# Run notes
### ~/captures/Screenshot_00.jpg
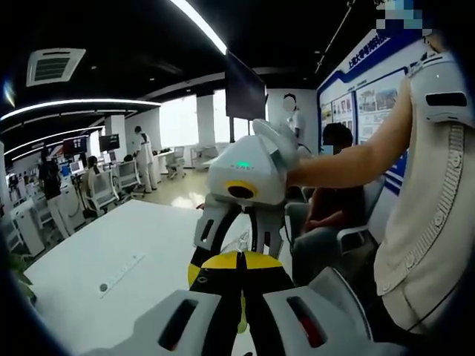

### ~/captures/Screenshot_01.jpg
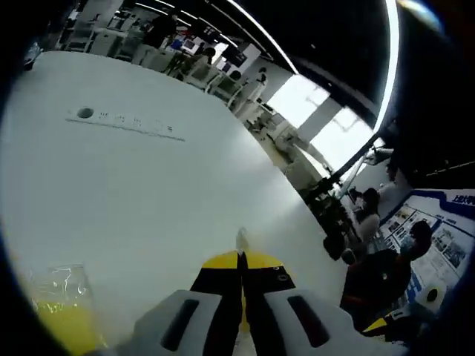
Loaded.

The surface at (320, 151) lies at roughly 422.5 cm from the camera.
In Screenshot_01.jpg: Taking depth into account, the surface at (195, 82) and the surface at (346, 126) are 423.3 cm apart.
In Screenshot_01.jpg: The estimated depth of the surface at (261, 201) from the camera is 38.7 cm.
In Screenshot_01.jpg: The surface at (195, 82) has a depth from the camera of 201.6 cm.
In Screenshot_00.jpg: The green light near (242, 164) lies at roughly 12.6 cm from the camera.
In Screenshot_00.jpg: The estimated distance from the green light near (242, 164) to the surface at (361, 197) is 109.3 cm.
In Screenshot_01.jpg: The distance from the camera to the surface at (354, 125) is 359.8 cm.
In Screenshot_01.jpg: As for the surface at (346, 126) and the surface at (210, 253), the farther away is the surface at (346, 126).
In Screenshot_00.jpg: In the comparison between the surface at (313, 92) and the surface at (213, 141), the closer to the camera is the surface at (313, 92).
